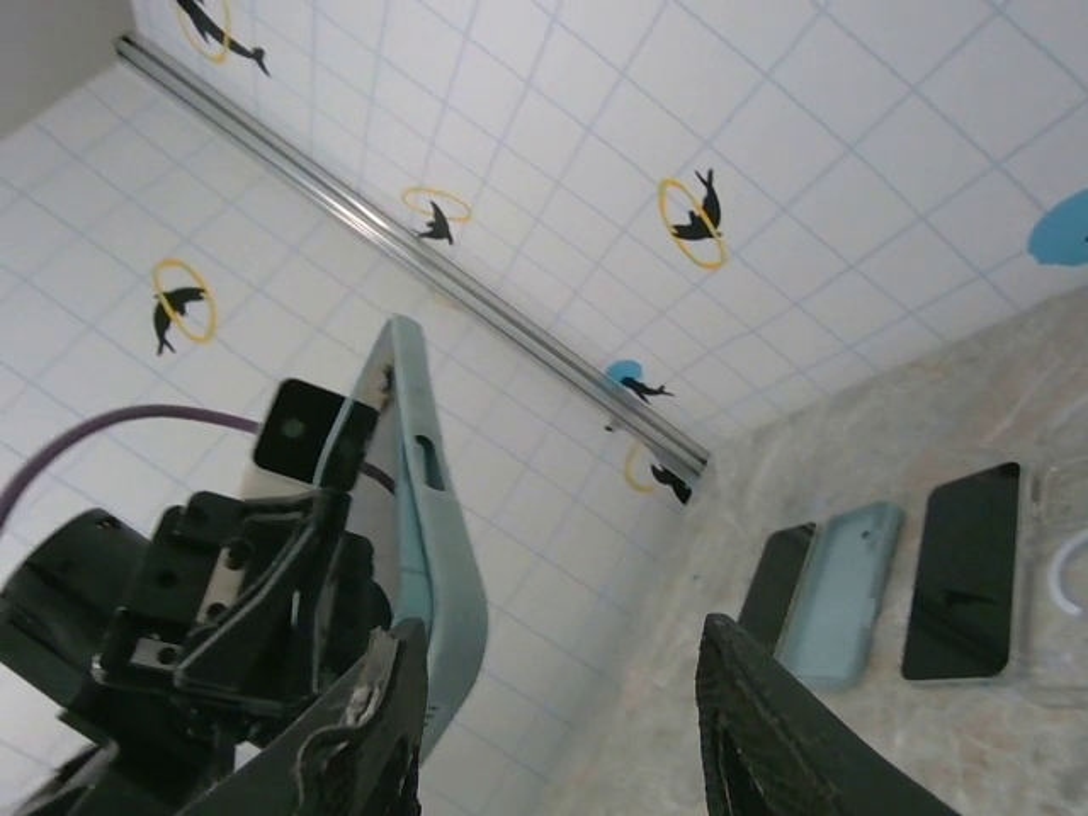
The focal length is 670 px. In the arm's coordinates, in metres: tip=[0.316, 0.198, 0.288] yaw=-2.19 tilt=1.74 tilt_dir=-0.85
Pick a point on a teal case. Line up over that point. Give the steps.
Teal case: at (821, 650)
Where the gripper would land: below the image
Gap right in the image ≈ -0.052 m
Gap up in the image ≈ 0.354 m
Image right, in the arm's axes = (cos(yaw), sin(yaw)) = (cos(-2.19), sin(-2.19)) = (-0.580, -0.814)
Image up, in the arm's axes = (-sin(yaw), cos(yaw)) = (0.814, -0.580)
Move = gap right * image right + gap up * image up = -0.052 * (-0.580, -0.814) + 0.354 * (0.814, -0.580) = (0.318, -0.163) m
New position = tip + move = (0.316, 0.198) + (0.318, -0.163) = (0.634, 0.035) m
Distance to move = sqrt(0.318^2 + (-0.163)^2) = 0.357 m
Lined up to begin with (within 0.02 m)? 0.357 >= 0.02, so no
